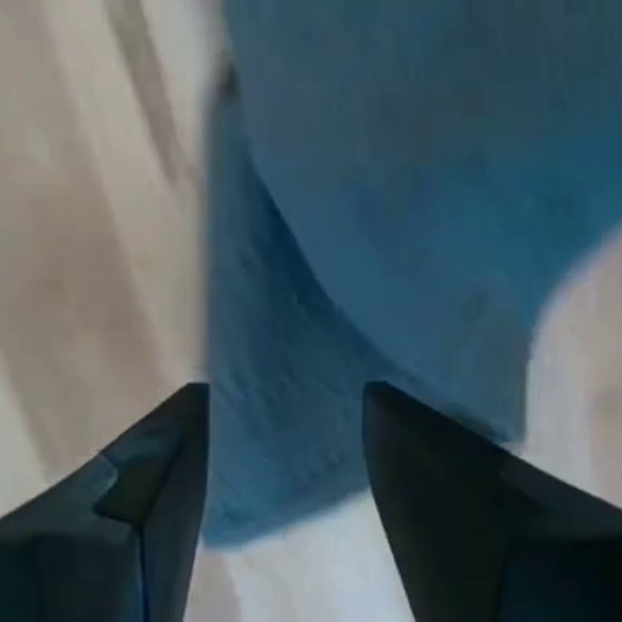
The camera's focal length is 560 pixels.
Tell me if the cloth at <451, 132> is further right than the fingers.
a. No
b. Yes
b.
